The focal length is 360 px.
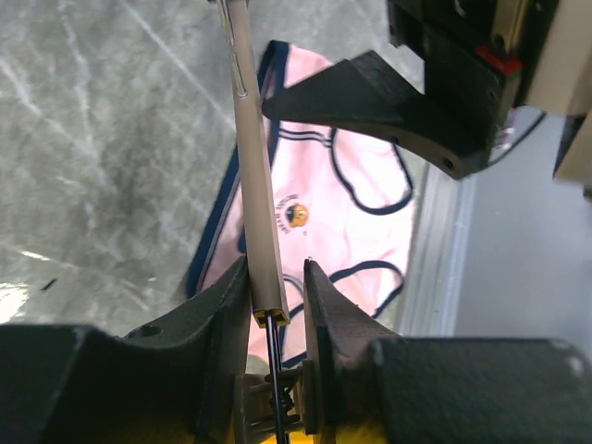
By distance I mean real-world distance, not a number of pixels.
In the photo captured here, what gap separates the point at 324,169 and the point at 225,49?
0.141m

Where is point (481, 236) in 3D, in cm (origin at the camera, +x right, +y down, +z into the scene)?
(25.3, 1.6, 48.9)

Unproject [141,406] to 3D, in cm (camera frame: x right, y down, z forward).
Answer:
(-2.1, 2.5, 5.0)

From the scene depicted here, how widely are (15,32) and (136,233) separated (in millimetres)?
153

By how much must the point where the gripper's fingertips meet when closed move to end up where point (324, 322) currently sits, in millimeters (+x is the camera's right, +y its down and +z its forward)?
(13, 5, -66)

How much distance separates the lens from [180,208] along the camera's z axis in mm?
284

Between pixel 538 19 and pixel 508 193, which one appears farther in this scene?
pixel 508 193

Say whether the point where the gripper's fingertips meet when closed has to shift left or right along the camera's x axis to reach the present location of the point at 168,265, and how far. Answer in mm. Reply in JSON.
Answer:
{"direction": "left", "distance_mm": 90}

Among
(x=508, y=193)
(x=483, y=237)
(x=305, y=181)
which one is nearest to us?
(x=305, y=181)

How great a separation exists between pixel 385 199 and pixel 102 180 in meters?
0.276

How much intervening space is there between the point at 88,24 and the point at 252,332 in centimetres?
26.5

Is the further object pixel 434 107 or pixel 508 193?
pixel 508 193

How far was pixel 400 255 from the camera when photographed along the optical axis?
0.400 meters

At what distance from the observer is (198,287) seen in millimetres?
281

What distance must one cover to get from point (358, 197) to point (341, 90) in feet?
0.601

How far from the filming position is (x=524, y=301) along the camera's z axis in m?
0.528

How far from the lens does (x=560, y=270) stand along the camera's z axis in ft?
1.977

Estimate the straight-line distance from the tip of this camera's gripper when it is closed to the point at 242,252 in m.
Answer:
0.162

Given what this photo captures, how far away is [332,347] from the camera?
0.063 metres

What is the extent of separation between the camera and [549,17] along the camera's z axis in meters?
0.115

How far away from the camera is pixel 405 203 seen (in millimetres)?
416

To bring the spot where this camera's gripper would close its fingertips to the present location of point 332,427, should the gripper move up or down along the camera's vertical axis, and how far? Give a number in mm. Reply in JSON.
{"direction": "down", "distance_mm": 20}

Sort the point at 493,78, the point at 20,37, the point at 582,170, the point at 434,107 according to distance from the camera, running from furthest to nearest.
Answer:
the point at 20,37, the point at 434,107, the point at 493,78, the point at 582,170

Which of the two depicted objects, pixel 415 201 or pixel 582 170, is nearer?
pixel 582 170

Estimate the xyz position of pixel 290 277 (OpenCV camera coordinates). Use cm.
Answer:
(-0.3, 4.8, 32.6)

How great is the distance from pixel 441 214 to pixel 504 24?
34.8 cm

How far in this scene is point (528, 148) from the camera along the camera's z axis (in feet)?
1.921
